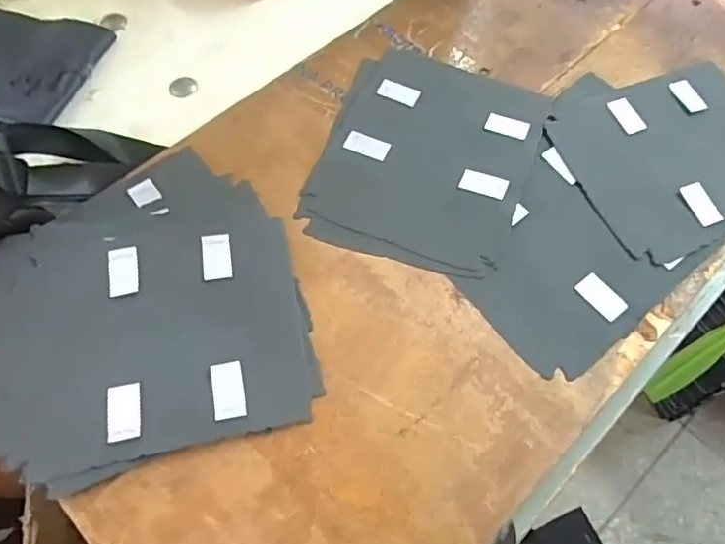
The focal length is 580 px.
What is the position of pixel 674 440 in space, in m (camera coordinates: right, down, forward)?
(0.631, 0.340, 1.123)

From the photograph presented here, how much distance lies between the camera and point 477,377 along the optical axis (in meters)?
0.402

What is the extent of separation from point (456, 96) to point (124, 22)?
0.337m

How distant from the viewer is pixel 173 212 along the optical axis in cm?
46.5

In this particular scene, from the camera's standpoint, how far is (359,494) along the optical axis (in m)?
0.370

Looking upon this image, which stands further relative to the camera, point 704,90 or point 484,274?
point 704,90

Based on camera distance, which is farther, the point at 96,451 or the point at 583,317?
the point at 583,317

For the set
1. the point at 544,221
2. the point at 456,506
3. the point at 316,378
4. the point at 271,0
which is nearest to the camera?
the point at 456,506

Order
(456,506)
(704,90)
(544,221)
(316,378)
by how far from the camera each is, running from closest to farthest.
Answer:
(456,506) → (316,378) → (544,221) → (704,90)

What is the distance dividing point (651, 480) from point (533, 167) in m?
0.894

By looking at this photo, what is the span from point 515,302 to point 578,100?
0.217 m

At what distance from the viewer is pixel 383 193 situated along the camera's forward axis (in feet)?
1.561

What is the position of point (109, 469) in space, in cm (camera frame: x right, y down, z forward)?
(-16.0, 12.6, 37.8)

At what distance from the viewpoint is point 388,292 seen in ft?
1.418

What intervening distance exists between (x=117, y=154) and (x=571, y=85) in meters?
0.406

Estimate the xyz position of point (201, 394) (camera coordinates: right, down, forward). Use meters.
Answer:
(-0.106, 0.082, 0.391)

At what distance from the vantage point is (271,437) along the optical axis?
38.8 cm

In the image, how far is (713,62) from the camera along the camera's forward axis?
21.38 inches

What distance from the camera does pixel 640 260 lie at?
1.426ft

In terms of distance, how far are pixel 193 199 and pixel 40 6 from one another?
0.295 m

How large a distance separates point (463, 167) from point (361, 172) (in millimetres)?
86

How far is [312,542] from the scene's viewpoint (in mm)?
360

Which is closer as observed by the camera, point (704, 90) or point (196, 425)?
point (196, 425)
